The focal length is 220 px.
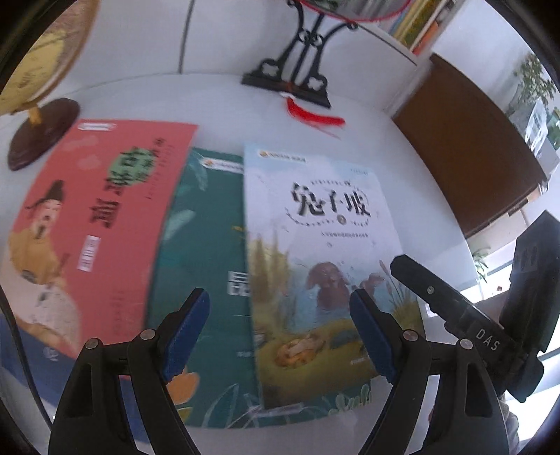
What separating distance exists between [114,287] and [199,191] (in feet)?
0.324

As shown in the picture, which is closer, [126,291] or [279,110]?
[126,291]

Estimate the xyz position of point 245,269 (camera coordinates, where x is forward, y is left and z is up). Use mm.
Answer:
(148, 23, -25)

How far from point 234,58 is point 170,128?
209 millimetres

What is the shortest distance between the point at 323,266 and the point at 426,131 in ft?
1.508

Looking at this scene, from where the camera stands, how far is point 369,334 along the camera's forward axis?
80 mm

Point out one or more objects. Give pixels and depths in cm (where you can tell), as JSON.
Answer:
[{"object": "red book", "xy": [88, 210]}, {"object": "brown door", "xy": [473, 158]}, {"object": "dark-green book", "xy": [207, 245], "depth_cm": 14.7}, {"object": "pale-blue book", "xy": [315, 228], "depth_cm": 17.9}, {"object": "black stand", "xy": [291, 81], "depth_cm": 29.1}, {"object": "white table", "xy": [403, 168], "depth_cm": 32.1}]

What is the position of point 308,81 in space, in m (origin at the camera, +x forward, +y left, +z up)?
(0.291, -0.050, 0.254)

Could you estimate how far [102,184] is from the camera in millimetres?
131

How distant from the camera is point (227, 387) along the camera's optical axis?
10.7cm

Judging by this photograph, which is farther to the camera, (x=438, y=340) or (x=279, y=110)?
(x=279, y=110)

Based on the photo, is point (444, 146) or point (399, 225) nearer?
point (399, 225)

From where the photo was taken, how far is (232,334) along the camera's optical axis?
0.412ft

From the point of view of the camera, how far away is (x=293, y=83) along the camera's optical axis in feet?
0.976

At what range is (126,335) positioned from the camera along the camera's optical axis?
98 millimetres

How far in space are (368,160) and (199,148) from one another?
0.767ft

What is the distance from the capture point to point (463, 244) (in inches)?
11.82

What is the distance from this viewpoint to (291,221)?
17.5 cm
